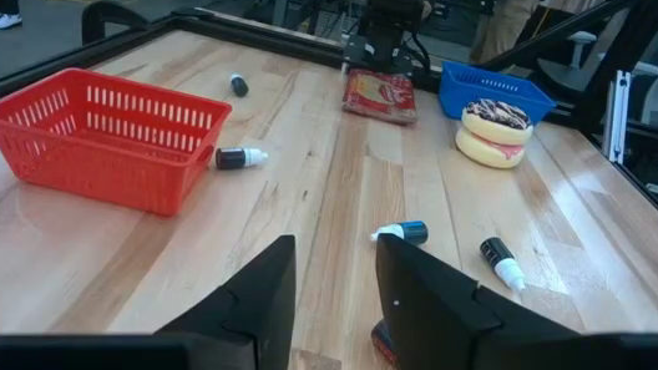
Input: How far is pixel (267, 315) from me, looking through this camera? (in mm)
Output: About 64 mm.
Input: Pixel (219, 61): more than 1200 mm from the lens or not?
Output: No
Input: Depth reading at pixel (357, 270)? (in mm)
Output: Maybe 302 mm.
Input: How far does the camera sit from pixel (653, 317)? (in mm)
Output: 340 mm or so.
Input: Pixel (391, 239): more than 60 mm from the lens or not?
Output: Yes
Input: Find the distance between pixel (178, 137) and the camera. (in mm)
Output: Depth: 364 mm.
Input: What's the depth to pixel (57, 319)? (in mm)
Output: Close to 214 mm.
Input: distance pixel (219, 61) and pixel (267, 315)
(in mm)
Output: About 608 mm.
